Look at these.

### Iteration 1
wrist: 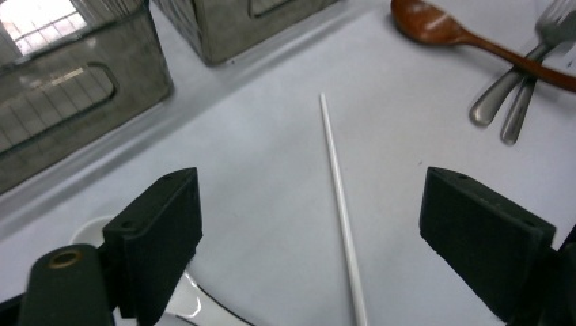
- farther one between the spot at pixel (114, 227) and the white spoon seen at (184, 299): The white spoon seen at (184, 299).
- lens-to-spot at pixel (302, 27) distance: 0.246 m.

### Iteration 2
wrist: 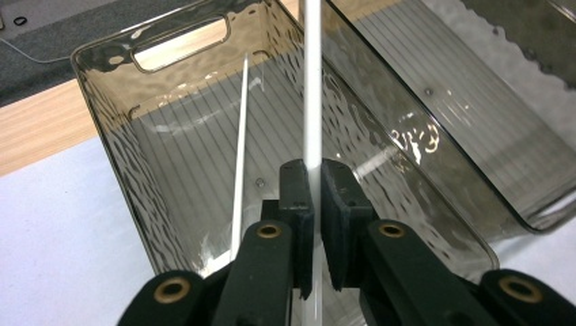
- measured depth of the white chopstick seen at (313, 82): 0.087 m.
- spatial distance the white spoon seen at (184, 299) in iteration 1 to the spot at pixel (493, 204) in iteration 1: 0.160 m.
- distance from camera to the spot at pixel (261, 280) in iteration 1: 0.179 m.

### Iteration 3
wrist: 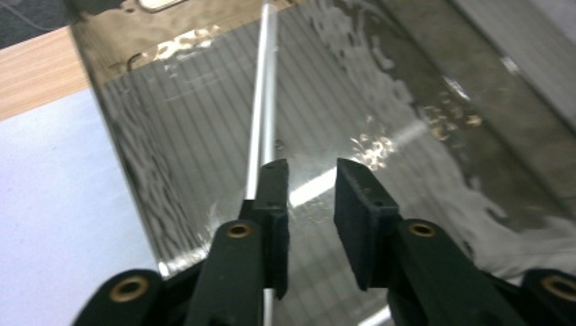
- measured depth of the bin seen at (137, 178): 0.131 m.
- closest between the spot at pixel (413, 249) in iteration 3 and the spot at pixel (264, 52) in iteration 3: The spot at pixel (413, 249) in iteration 3.
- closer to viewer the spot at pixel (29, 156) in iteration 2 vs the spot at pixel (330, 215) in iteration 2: The spot at pixel (330, 215) in iteration 2.

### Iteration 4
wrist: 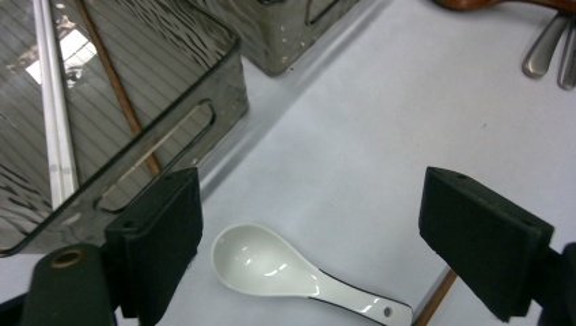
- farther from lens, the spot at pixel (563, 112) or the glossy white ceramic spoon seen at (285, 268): The spot at pixel (563, 112).
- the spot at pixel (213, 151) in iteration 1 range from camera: 0.201 m.

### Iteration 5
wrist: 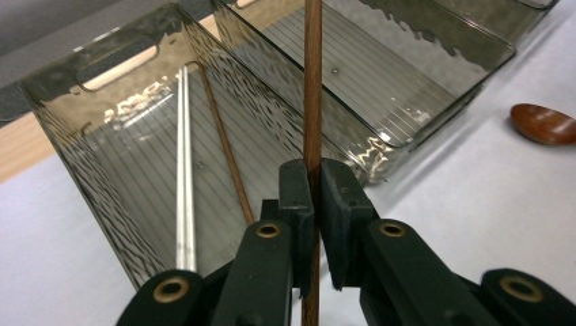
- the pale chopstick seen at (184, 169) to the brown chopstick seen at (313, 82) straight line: 0.218 m.

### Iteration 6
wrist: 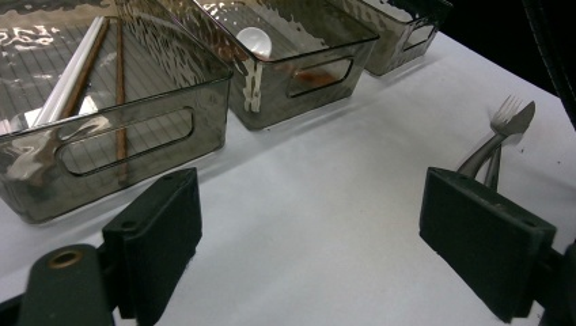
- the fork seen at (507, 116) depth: 0.406 m.
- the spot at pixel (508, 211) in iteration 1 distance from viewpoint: 0.068 m.
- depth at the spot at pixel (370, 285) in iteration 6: 0.212 m.
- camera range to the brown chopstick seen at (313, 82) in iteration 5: 0.087 m.
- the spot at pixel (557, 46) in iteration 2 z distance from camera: 0.237 m.
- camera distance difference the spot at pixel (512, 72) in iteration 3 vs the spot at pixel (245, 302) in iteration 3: 0.093 m.
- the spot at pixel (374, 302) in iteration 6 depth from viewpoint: 0.205 m.
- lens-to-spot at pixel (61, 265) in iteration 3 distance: 0.184 m.
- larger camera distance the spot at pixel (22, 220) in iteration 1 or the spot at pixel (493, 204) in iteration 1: The spot at pixel (22, 220) in iteration 1.
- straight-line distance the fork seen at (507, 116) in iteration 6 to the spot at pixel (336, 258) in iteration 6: 0.353 m.
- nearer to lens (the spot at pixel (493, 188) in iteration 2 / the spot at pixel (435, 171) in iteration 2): The spot at pixel (493, 188) in iteration 2.
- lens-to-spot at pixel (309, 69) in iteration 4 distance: 0.246 m.
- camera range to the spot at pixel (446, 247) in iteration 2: 0.183 m.
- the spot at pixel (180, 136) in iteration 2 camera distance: 0.263 m.
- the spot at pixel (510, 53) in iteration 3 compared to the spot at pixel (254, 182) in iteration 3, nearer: The spot at pixel (254, 182) in iteration 3.
